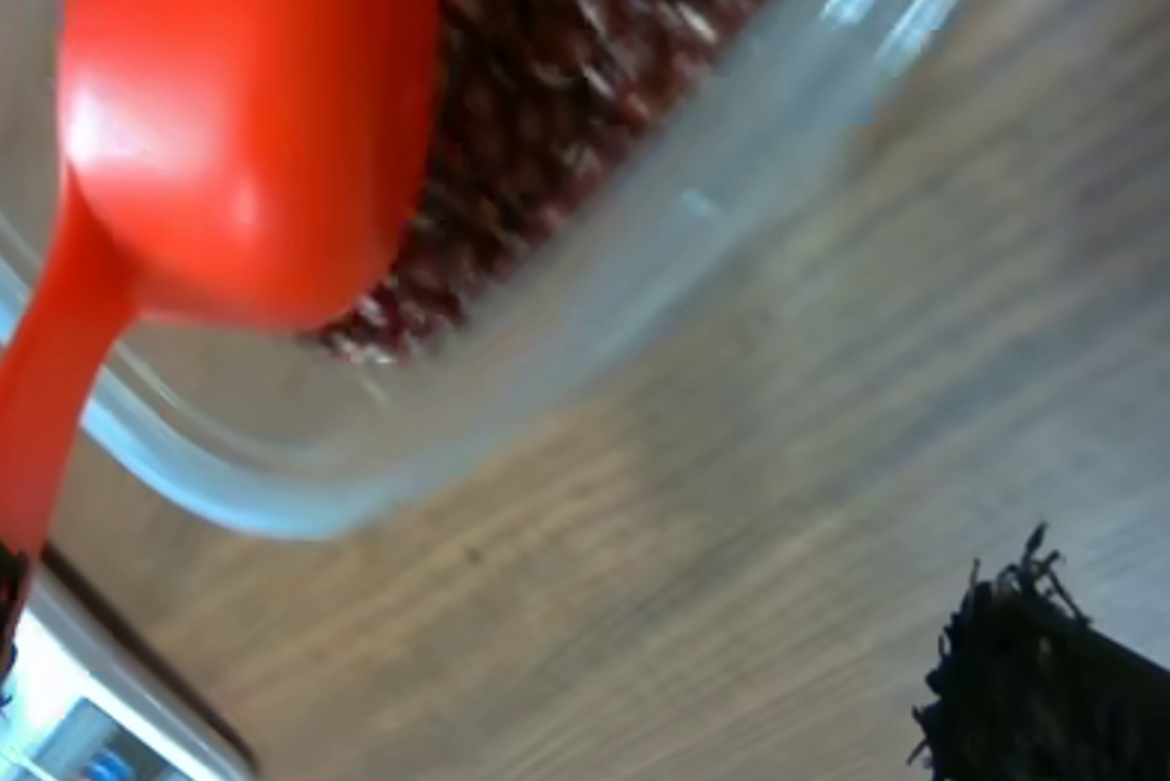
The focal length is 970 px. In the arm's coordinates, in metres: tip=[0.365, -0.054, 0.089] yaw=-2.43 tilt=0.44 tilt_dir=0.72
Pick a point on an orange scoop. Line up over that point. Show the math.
Orange scoop: pixel (250, 7)
Where the gripper would land: (719, 260)
Offset right in the image ≈ -0.044 m
Offset up in the image ≈ 0.052 m
Image right, in the arm's axes = (cos(yaw), sin(yaw)) = (cos(-2.43), sin(-2.43)) = (-0.757, -0.653)
Image up, in the arm's axes = (-sin(yaw), cos(yaw)) = (0.653, -0.757)
Move = offset right × image right + offset up × image up = -0.044 × (-0.757, -0.653) + 0.052 × (0.653, -0.757) = (0.067, -0.011) m
New position = tip + move = (0.365, -0.054) + (0.067, -0.011) = (0.432, -0.065) m
Length of the move = √(0.067² + (-0.011)²) = 0.068 m
Lined up to begin with (within 0.02 m)? 0.068 ≥ 0.02, so no
